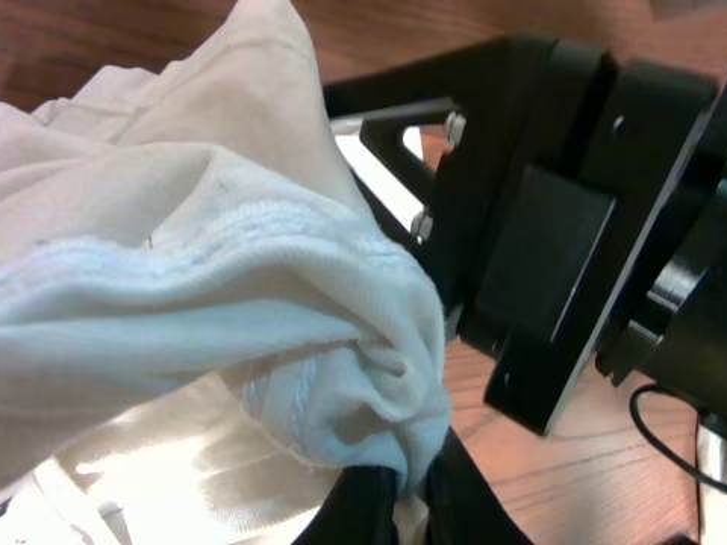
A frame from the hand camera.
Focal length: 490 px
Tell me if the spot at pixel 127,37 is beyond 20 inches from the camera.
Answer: no
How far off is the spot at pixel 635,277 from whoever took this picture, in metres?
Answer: 0.090 metres
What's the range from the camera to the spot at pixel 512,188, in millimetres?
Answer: 83 millimetres
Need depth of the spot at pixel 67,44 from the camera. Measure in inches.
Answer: 9.1 inches
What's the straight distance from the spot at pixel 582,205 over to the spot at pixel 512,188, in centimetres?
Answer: 1.3 centimetres
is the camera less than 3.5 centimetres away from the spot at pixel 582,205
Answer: no
